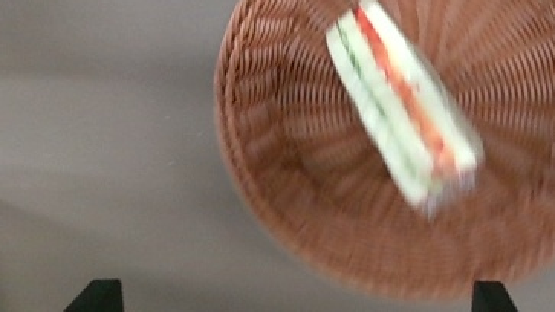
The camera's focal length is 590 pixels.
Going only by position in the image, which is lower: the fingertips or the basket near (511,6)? The fingertips.
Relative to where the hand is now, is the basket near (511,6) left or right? Right.
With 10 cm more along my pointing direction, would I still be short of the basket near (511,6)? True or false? True.
